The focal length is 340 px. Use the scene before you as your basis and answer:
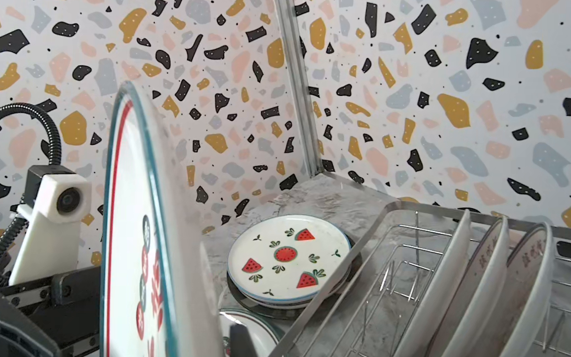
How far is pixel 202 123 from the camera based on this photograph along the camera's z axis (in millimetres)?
770

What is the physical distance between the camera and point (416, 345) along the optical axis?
0.335 m

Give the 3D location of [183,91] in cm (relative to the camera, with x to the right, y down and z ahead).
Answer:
(-23.4, -18.7, 72.7)

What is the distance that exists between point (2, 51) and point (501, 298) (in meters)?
0.781

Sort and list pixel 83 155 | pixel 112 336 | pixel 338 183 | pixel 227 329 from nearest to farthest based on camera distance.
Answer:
pixel 112 336 → pixel 227 329 → pixel 83 155 → pixel 338 183

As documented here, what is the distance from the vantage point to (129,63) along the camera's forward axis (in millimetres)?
647

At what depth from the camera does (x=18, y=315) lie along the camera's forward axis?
0.569 feet

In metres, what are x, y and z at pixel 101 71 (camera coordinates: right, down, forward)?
(-0.380, -0.207, 0.619)

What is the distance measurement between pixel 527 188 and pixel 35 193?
63.9 centimetres

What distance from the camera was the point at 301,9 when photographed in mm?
782

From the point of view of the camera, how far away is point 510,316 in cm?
30.4

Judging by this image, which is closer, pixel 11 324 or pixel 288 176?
pixel 11 324

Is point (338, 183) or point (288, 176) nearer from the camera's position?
point (338, 183)

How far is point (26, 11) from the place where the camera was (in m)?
0.522

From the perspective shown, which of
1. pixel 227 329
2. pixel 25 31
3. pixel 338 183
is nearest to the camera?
pixel 227 329

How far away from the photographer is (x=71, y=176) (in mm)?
241

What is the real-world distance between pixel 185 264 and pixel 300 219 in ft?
1.986

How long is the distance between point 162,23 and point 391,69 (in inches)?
18.55

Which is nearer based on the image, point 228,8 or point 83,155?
point 83,155

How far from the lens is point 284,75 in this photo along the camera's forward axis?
86.0 centimetres

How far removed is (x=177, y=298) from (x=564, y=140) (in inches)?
23.28

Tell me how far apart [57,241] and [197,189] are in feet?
1.846

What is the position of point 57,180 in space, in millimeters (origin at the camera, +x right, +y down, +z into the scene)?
(-172, 3, 225)
